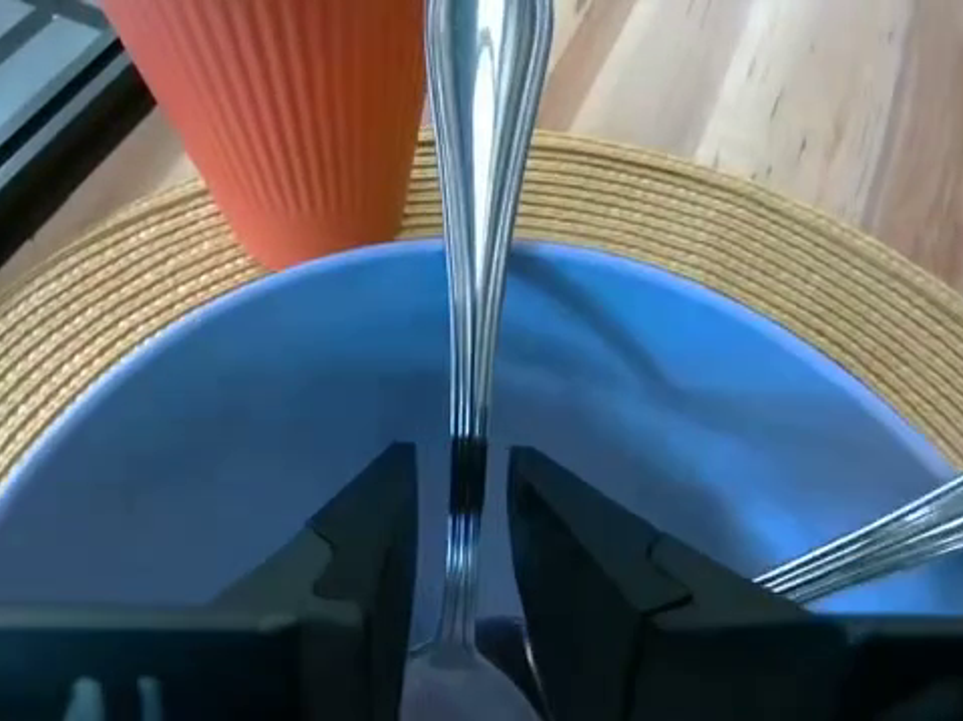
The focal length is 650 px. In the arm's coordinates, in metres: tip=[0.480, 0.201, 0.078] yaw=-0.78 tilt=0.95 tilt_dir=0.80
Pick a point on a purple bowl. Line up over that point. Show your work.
Purple bowl: pixel (169, 483)
Spot straight below the gripper: (475, 481)
Gap right in the picture ≈ -0.055 m
Gap up in the picture ≈ 0.003 m
Picture right, in the arm's axes = (cos(yaw), sin(yaw)) = (cos(-0.78), sin(-0.78)) = (0.711, -0.703)
Picture up, in the arm's axes = (-sin(yaw), cos(yaw)) = (0.703, 0.711)
Move = gap right × picture right + gap up × picture up = -0.055 × (0.711, -0.703) + 0.003 × (0.703, 0.711) = (-0.037, 0.041) m
Target = tip + move = (0.480, 0.201) + (-0.037, 0.041) = (0.443, 0.242) m
Distance to move = √((-0.037)² + 0.041²) = 0.055 m
Already lined up (within 0.02 m)? 0.055 ≥ 0.02, so no
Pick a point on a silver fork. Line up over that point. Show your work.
Silver fork: pixel (945, 533)
Spot straight below the gripper: (475, 481)
Gap right in the picture ≈ 0.064 m
Gap up in the picture ≈ -0.014 m
Picture right, in the arm's axes = (cos(yaw), sin(yaw)) = (cos(-0.78), sin(-0.78)) = (0.711, -0.703)
Picture up, in the arm's axes = (-sin(yaw), cos(yaw)) = (0.703, 0.711)
Move = gap right × picture right + gap up × picture up = 0.064 × (0.711, -0.703) + (-0.014) × (0.703, 0.711) = (0.036, -0.055) m
Target = tip + move = (0.480, 0.201) + (0.036, -0.055) = (0.516, 0.146) m
Distance to move = √(0.036² + (-0.055)²) = 0.066 m
Already lined up (within 0.02 m)? 0.066 ≥ 0.02, so no
